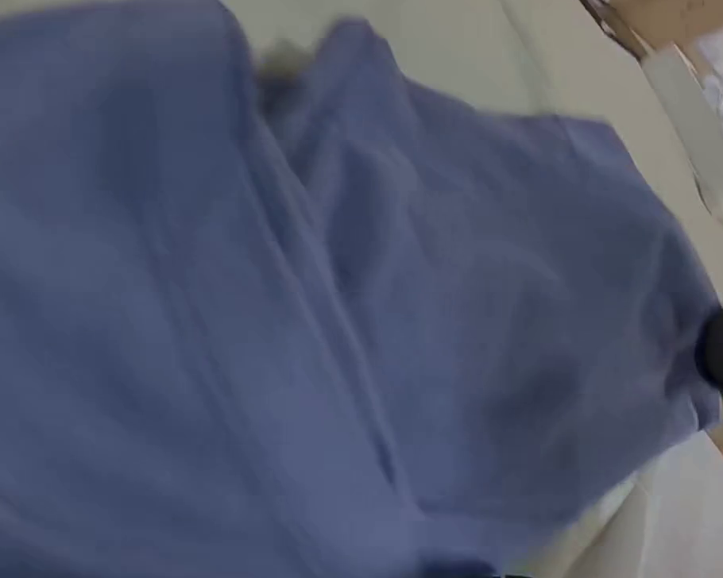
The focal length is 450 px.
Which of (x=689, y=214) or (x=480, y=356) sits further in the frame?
(x=689, y=214)

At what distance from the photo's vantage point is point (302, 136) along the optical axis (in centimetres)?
13.4

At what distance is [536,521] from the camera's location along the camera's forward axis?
0.12m

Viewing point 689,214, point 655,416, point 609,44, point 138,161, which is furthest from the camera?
point 609,44

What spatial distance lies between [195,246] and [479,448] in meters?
0.10

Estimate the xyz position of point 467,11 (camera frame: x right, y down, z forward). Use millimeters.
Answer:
(48, -166, 236)

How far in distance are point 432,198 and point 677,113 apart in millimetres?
563

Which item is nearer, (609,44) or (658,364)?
(658,364)

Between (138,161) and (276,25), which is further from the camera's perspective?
(276,25)

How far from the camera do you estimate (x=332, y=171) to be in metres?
0.14

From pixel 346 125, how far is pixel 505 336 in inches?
3.42

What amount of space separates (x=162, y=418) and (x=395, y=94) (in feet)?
0.42

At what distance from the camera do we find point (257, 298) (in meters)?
0.10

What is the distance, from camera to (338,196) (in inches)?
5.26

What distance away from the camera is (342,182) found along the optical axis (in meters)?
0.14

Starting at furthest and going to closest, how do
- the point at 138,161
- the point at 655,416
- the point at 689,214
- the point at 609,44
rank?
the point at 609,44 → the point at 689,214 → the point at 655,416 → the point at 138,161

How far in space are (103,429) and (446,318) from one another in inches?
3.94

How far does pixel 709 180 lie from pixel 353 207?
566 mm

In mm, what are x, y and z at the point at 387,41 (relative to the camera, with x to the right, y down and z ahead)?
(4, -96, 164)

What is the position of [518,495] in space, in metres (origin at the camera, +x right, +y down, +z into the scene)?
(0.048, 0.065, 0.127)

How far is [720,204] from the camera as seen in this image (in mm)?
428

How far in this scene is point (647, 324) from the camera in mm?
148

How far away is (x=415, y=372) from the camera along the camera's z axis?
0.13m
